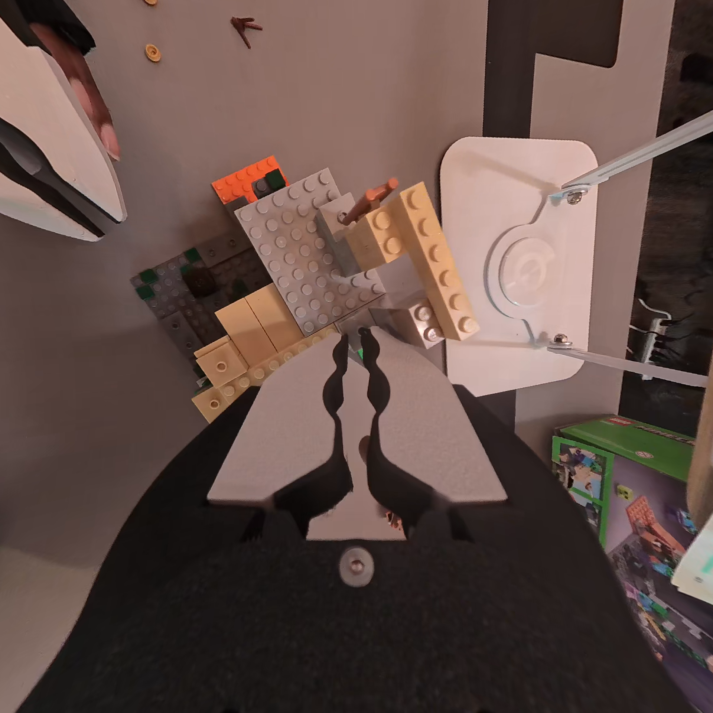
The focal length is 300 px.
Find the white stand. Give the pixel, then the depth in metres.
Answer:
[517, 262], 0.270 metres

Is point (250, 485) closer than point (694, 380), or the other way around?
point (250, 485)

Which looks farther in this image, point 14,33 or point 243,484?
point 14,33

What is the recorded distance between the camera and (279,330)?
15.6cm

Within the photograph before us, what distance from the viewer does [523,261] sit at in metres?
0.271

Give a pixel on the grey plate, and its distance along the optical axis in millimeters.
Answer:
[293, 262], 140 millimeters

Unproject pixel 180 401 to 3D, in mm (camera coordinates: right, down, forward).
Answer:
(-135, 35, 229)

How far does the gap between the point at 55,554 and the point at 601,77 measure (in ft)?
1.985

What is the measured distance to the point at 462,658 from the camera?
40mm

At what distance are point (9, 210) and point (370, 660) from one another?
0.627 feet

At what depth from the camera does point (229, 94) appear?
205mm

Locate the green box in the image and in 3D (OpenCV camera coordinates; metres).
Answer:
(625,501), at (0.243, 0.132, 0.271)

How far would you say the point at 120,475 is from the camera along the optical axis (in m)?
0.227

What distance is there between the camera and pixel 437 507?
6.3 cm

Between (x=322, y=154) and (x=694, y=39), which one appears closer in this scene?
(x=322, y=154)

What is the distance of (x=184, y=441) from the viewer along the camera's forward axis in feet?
0.770

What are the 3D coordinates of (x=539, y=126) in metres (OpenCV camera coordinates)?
(0.163, -0.204, 0.266)

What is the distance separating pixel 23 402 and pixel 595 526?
19.49 inches

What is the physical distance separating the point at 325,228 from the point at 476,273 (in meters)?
0.183

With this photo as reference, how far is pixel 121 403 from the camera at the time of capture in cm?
21.9
